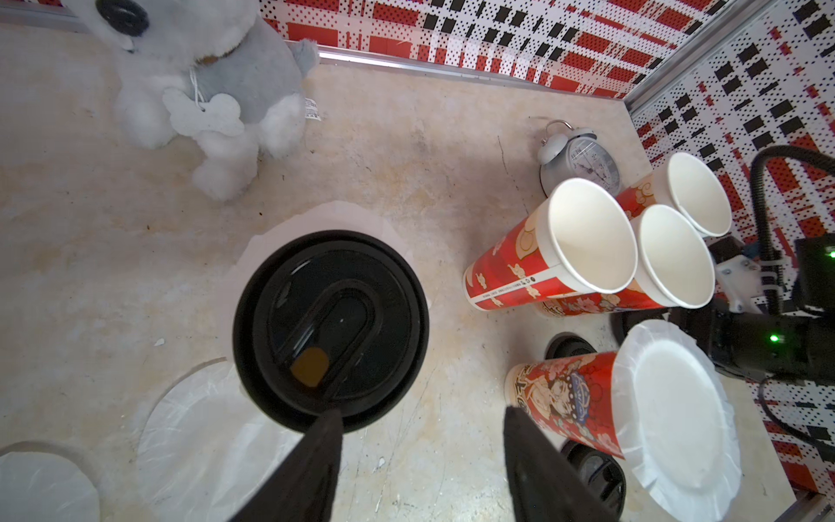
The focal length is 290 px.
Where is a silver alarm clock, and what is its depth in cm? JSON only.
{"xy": [572, 155], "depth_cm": 43.5}
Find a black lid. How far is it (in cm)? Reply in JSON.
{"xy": [332, 318], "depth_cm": 13.0}
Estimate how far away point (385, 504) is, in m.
0.273
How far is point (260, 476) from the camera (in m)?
0.250
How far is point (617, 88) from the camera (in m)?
0.631
